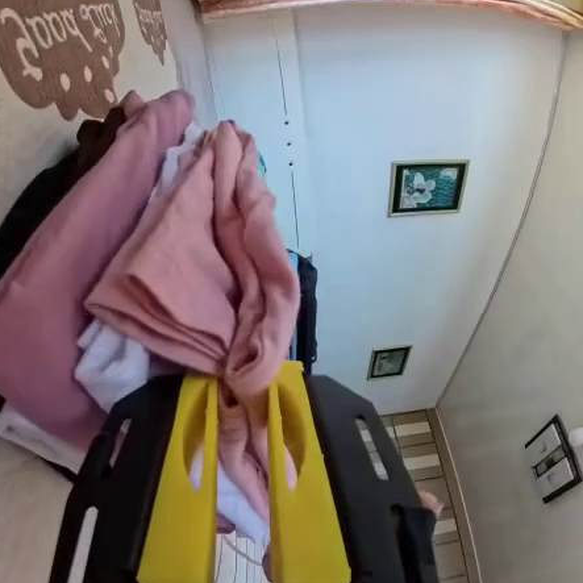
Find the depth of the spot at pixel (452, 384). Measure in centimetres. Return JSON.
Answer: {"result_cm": 416.8}
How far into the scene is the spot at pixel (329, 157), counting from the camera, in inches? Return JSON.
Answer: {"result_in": 91.1}
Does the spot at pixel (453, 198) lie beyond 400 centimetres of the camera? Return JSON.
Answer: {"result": false}
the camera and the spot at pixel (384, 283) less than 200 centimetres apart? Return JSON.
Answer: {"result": false}
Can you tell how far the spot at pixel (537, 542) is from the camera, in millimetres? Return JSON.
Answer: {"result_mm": 2237}
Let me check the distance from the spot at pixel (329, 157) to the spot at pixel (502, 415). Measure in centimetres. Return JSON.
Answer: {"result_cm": 271.0}
